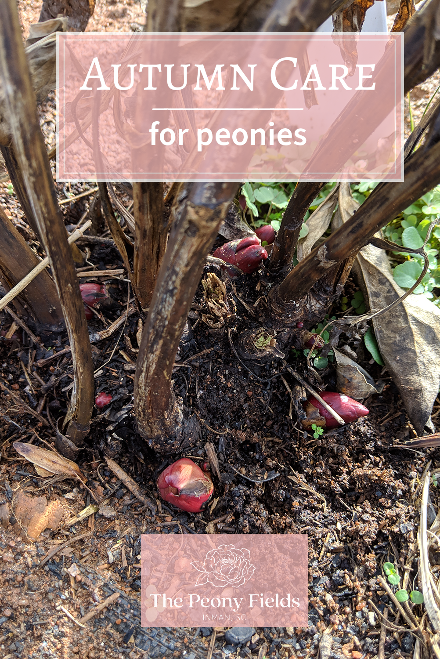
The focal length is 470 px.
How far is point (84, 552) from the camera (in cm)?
24.7
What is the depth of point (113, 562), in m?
0.248
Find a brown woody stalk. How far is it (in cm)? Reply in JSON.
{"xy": [176, 311], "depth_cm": 17.9}
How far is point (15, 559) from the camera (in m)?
0.237
